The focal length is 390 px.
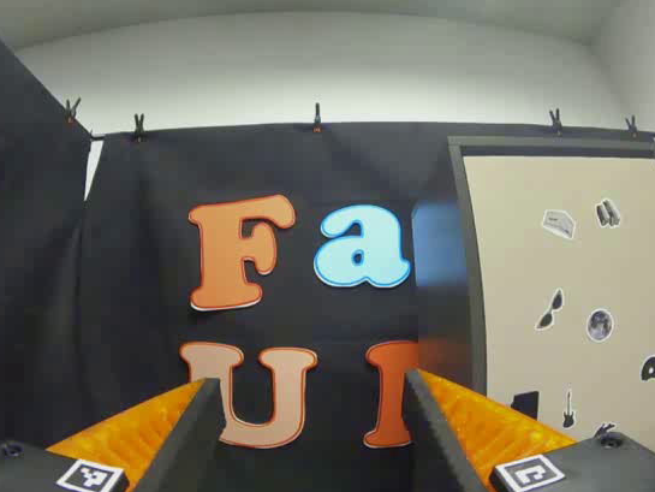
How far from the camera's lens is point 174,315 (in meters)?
0.873

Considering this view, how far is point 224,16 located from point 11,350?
7.239 ft

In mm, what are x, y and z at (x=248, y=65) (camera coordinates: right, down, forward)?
(-402, -1034, 1720)

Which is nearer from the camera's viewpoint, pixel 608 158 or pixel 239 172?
pixel 608 158

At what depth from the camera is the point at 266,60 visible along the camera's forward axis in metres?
1.732

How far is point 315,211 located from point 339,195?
76mm

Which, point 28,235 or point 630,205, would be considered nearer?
point 630,205

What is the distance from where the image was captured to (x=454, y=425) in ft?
0.358

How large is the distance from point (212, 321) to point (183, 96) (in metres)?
1.371

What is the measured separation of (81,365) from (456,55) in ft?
7.193

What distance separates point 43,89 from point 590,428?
1322mm

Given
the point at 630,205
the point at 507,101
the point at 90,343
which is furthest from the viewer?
the point at 507,101

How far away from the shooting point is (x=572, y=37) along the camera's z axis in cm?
181.6

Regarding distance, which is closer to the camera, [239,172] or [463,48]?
[239,172]

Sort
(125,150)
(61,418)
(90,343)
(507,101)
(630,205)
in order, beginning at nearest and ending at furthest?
(630,205), (61,418), (90,343), (125,150), (507,101)

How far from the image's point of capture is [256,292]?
878 mm

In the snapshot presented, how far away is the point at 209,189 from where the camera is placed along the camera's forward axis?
0.960 m

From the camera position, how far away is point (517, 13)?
170.4cm

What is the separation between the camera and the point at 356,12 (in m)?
1.856

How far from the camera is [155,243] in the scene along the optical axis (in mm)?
921

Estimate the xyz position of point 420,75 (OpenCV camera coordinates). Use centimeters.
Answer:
(47.4, -94.9, 169.3)

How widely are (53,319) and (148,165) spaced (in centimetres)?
54.8

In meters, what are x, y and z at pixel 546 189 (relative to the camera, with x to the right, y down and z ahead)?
(0.296, -0.077, 0.452)
